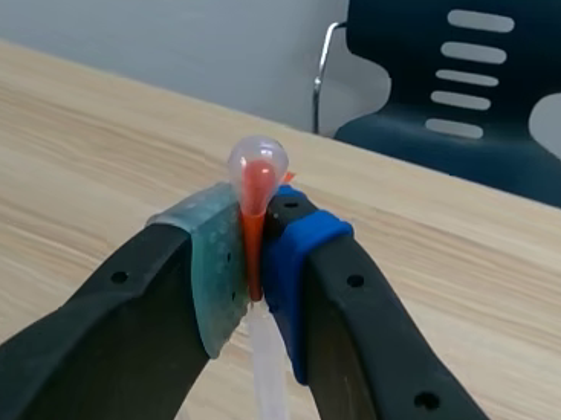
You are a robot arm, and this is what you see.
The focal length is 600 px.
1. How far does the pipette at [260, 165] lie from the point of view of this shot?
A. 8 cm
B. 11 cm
B
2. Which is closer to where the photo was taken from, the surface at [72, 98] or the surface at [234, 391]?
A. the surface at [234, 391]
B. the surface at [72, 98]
A
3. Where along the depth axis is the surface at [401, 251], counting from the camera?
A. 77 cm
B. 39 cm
B
